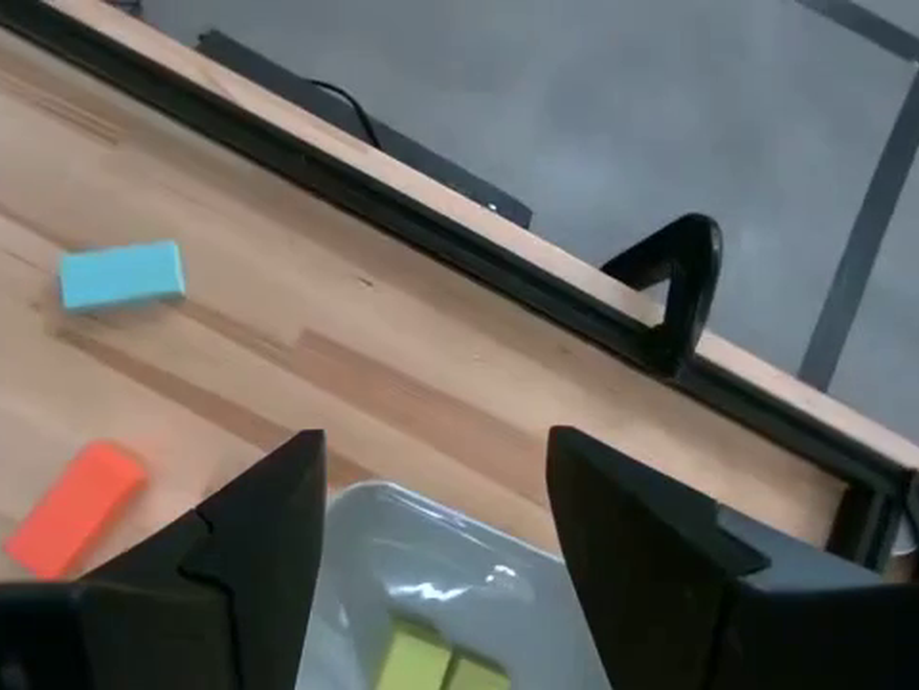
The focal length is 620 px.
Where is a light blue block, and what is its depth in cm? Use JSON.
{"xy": [115, 276], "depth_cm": 33.2}
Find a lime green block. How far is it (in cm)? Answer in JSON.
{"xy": [404, 654], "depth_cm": 29.9}
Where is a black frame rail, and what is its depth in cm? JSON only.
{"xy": [895, 491], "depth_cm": 36.0}
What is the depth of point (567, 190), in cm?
138.7
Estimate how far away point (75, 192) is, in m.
0.35
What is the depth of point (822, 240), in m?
1.44
